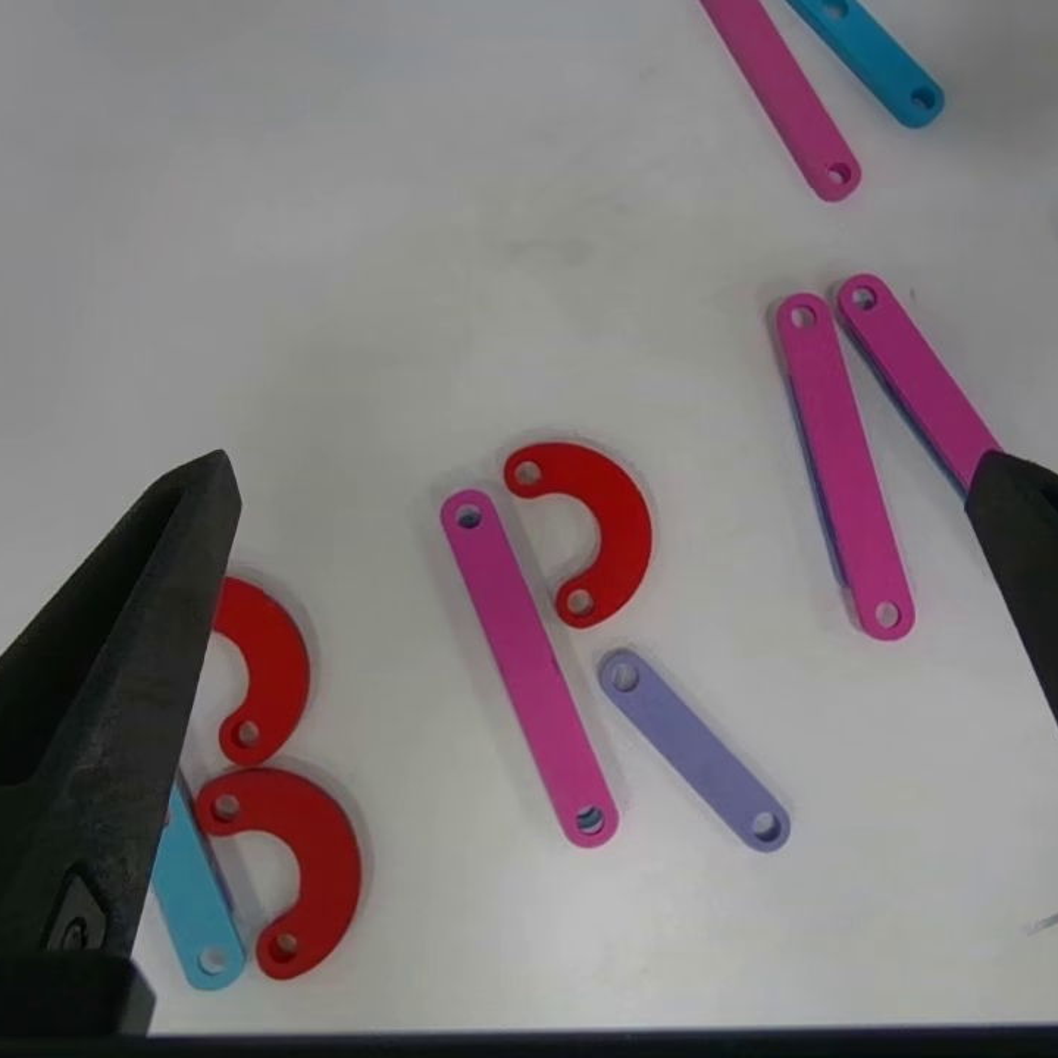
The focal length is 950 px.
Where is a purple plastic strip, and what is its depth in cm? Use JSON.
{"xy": [639, 692], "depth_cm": 33.5}
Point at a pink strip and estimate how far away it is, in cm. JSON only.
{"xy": [469, 519], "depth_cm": 34.1}
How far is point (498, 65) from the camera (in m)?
0.374
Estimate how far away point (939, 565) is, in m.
0.350
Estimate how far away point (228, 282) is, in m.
0.356
